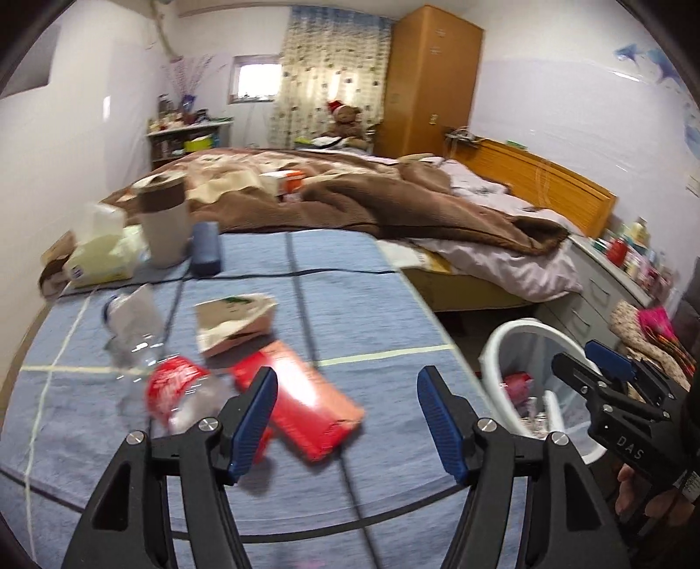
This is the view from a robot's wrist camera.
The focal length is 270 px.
Say which is more distant from the camera: the flat red carton seen at (302,401) or the point seen at (372,315).
=> The point seen at (372,315) is the more distant one.
The spot at (406,375) nearer to the lens than the spot at (547,248)? Reply YES or NO.
=> YES
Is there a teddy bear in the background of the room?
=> Yes, there is.
nearer the camera? the spot at (460,201) or the white round plastic bin seen at (497,350)
=> The white round plastic bin seen at (497,350) is in front.
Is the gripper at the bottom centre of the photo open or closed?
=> The gripper is open.
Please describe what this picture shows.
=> The picture shows a bedroom viewed from behind a gripper, with a bottle, a red box and other items on a table covered in blue cloth, and a bed with brown blankets behind it.
